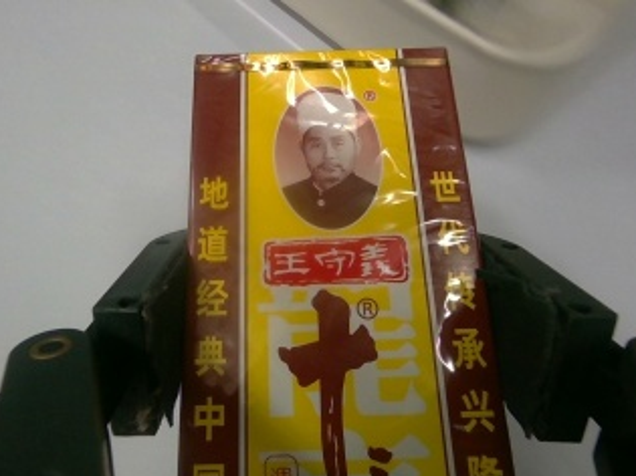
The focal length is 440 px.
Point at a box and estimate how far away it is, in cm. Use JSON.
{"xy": [342, 388], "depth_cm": 7.3}
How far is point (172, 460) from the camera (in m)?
0.127
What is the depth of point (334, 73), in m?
0.089
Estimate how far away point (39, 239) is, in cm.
16.7
